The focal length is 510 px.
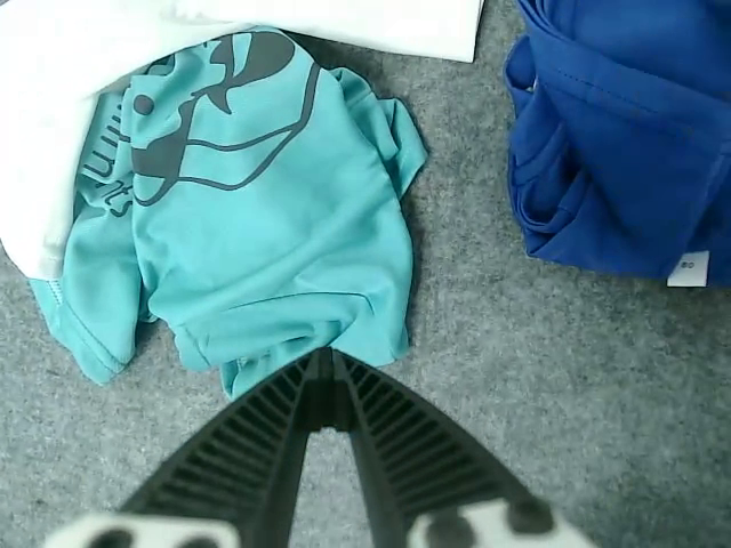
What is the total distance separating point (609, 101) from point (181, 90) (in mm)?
188

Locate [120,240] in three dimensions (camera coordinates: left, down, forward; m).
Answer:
(0.126, -0.018, 0.268)

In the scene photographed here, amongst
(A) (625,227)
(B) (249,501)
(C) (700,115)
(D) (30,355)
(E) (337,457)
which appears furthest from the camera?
(D) (30,355)

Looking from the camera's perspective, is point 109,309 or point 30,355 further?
point 30,355

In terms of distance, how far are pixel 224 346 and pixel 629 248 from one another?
0.653 feet

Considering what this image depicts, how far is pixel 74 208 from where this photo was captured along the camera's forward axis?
0.867 ft

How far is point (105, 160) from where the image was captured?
0.26 m

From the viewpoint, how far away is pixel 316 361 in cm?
12.6

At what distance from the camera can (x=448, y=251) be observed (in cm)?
26.8

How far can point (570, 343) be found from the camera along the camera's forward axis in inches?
10.18

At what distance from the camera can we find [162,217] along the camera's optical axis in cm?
26.1

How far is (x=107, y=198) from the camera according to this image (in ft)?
0.86

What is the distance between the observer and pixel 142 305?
0.28 metres

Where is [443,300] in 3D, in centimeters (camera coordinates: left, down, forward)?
(-4.2, 1.3, 26.9)

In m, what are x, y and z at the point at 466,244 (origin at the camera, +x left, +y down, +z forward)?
(-0.053, -0.016, 0.267)

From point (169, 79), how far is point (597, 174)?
196mm

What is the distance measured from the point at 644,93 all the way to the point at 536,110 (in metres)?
0.04

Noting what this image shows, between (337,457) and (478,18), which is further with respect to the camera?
(337,457)

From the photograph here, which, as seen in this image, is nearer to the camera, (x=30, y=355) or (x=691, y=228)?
(x=691, y=228)

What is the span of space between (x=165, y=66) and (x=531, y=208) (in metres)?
0.19

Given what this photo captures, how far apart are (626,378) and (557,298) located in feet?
0.17

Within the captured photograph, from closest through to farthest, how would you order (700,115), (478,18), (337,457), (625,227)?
(700,115)
(625,227)
(478,18)
(337,457)

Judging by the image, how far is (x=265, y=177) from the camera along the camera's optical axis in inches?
9.50
